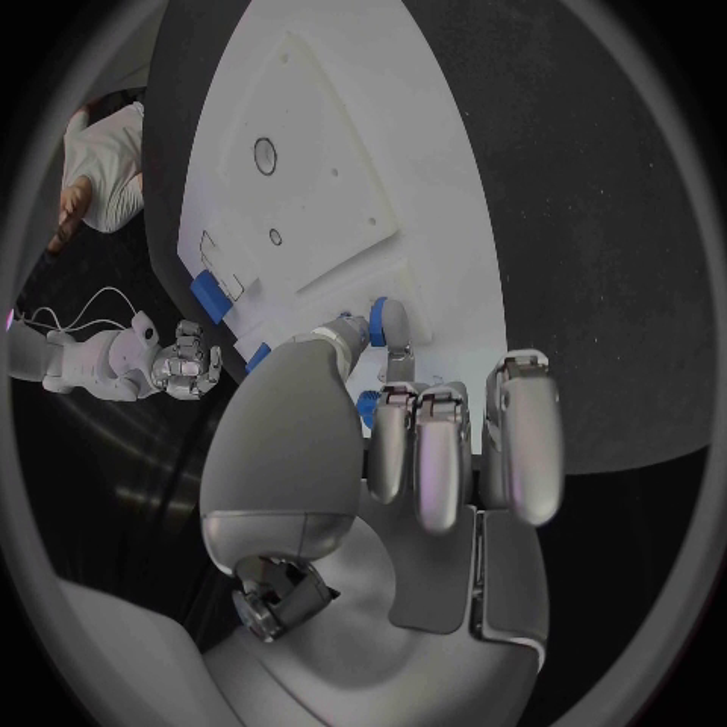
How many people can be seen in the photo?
One
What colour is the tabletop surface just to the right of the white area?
Dark grey or black
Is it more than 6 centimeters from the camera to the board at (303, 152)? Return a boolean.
True
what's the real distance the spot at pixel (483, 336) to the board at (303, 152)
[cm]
Looks like 15.0 centimeters.
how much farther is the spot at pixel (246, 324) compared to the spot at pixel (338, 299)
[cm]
About 11.6 centimeters.
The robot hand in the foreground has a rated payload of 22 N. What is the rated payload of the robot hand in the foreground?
22 N
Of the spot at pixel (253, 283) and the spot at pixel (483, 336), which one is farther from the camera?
Probably the spot at pixel (253, 283).
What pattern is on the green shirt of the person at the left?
The person's shirt isn't green; it is white.
